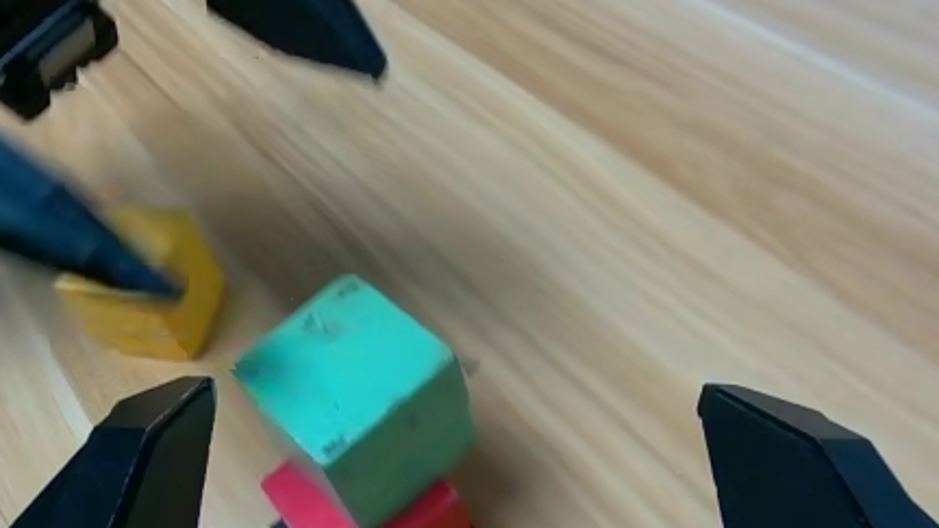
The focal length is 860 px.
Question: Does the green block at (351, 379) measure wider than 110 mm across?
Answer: No

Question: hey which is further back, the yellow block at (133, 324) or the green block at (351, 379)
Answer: The yellow block

